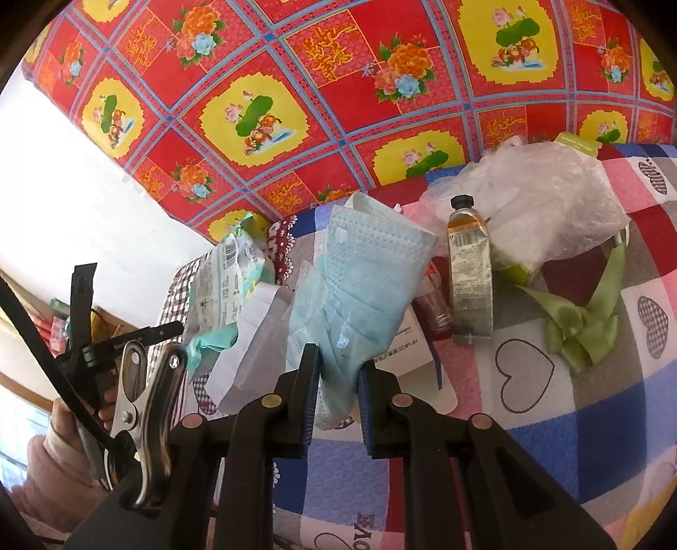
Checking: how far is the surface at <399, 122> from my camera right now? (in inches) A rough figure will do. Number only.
9

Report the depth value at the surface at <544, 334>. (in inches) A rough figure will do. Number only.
6

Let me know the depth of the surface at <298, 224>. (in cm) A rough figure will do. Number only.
35

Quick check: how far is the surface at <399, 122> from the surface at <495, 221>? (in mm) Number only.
152

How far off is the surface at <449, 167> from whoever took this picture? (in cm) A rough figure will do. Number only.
27

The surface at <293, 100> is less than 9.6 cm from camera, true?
no

